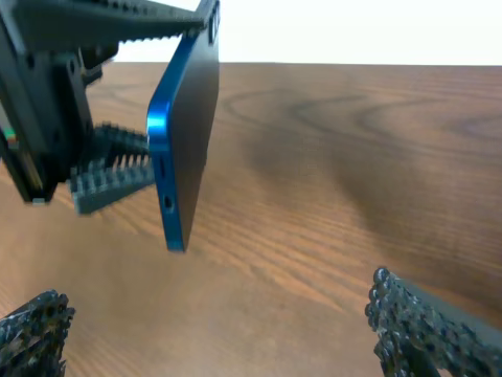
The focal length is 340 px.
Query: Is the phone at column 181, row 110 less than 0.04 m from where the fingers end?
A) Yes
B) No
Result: B
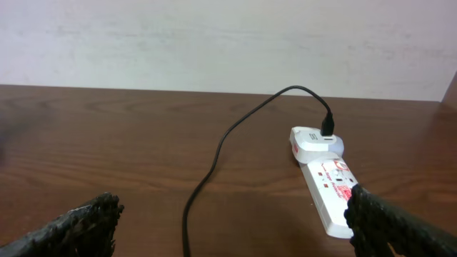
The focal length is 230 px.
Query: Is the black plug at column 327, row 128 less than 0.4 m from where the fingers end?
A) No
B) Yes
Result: B
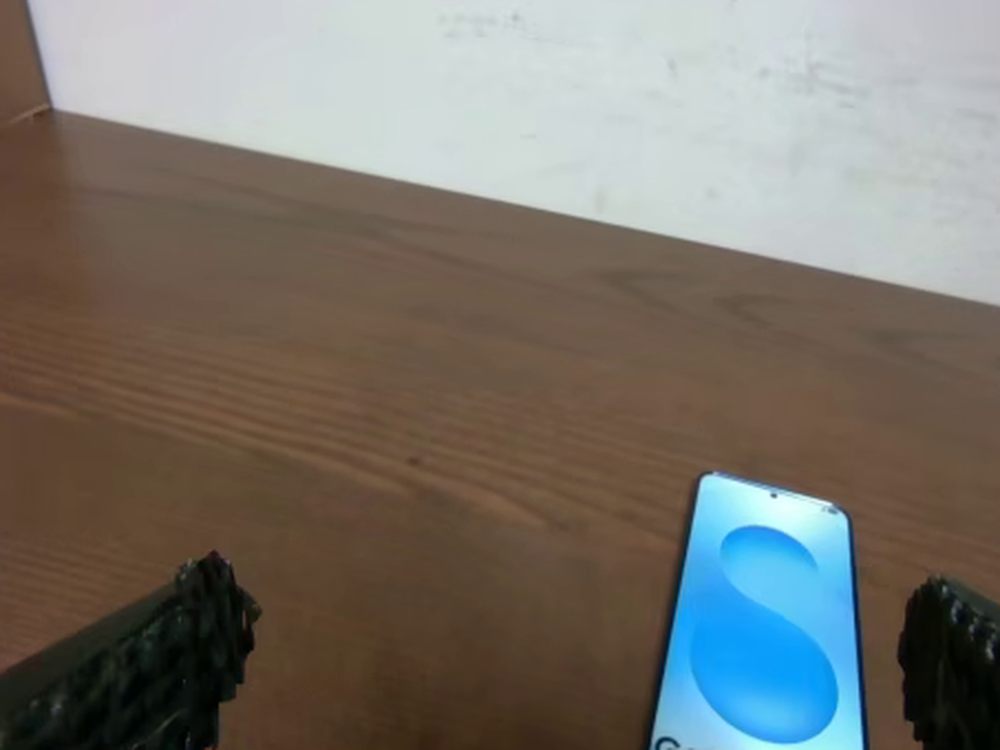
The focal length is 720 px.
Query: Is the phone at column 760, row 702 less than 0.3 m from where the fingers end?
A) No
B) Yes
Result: B
